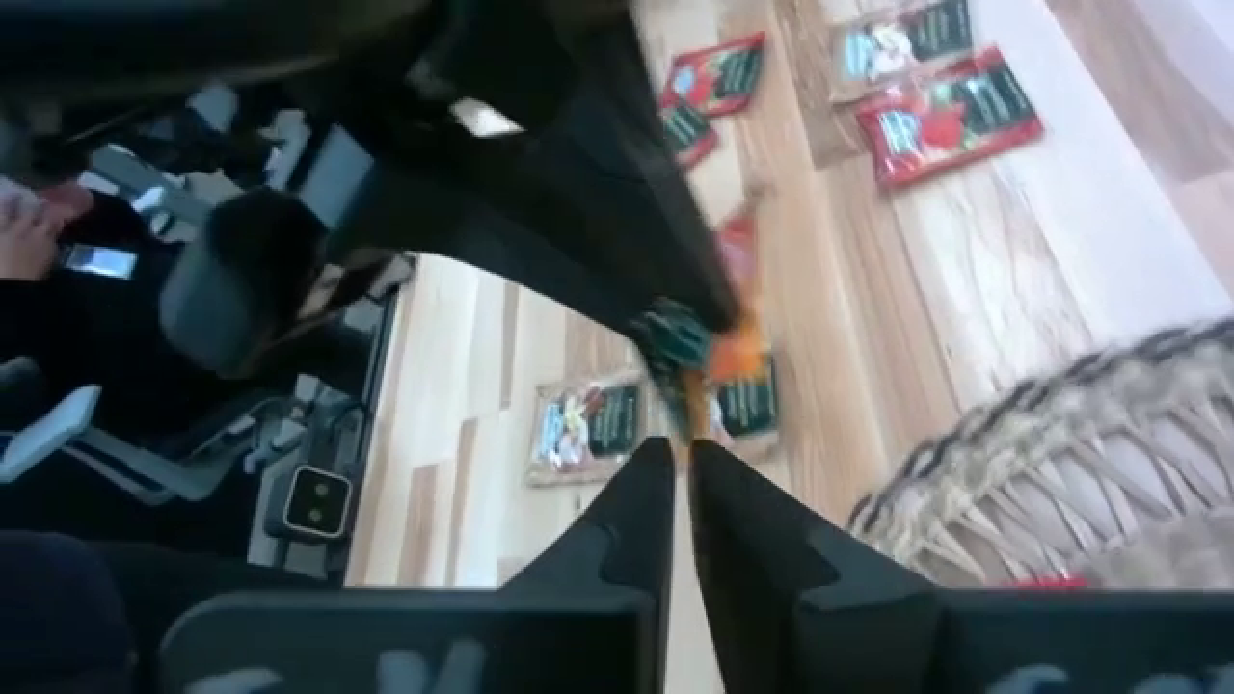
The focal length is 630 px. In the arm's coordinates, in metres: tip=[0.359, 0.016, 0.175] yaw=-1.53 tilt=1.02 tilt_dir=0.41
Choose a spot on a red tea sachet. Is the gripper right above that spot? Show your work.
Red tea sachet: pixel (953, 116)
Spot straight below the gripper: (892, 614)
Error right in the image ≈ 0.085 m
Error up in the image ≈ 0.233 m
Image right, in the arm's axes = (cos(yaw), sin(yaw)) = (cos(-1.53), sin(-1.53)) = (0.041, -0.999)
Image up, in the arm's axes = (-sin(yaw), cos(yaw)) = (0.999, 0.041)
Move = error right × image right + error up × image up = 0.085 × (0.041, -0.999) + 0.233 × (0.999, 0.041) = (0.236, -0.075) m
New position = tip + move = (0.359, 0.016) + (0.236, -0.075) = (0.595, -0.059) m
Length of the move = √(0.236² + (-0.075)²) = 0.248 m
Lined up (within 0.02 m)? 0.248 ≥ 0.02, so no
